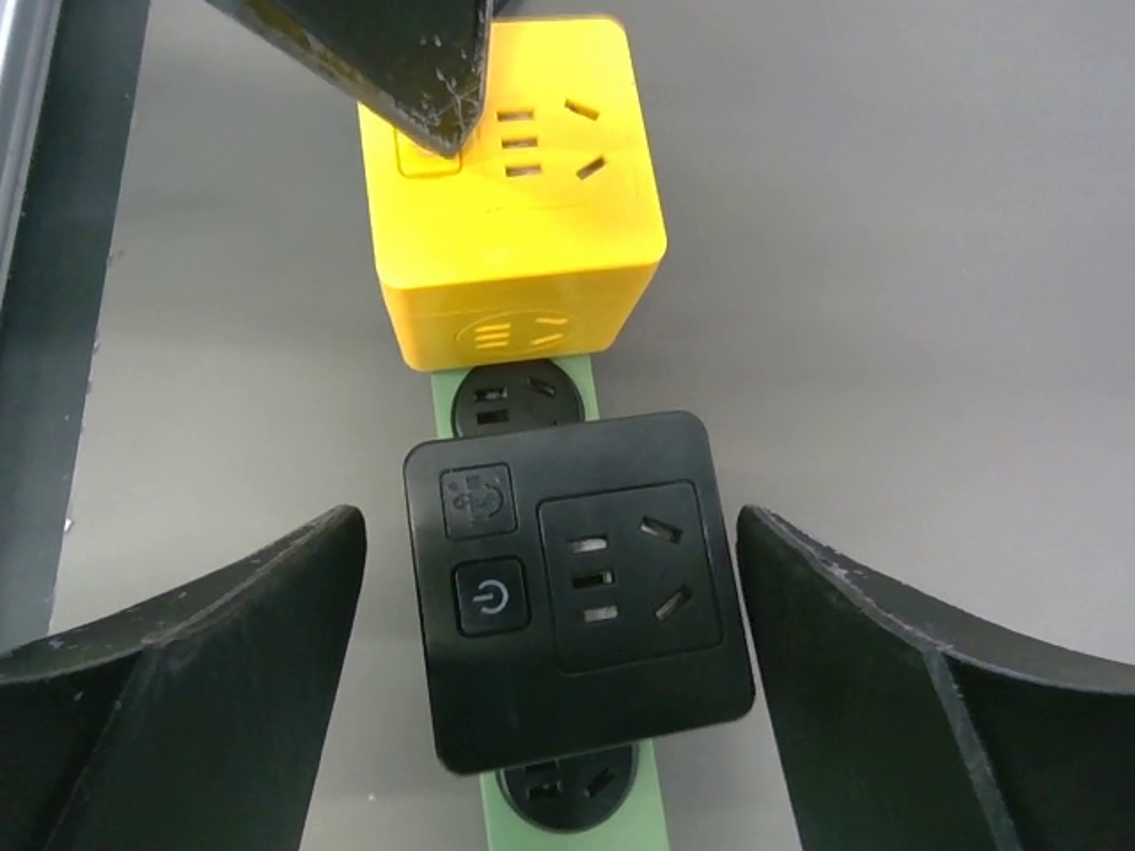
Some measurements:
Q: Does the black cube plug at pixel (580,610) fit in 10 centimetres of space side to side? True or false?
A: True.
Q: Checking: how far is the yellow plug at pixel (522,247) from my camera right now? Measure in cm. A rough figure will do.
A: 14 centimetres.
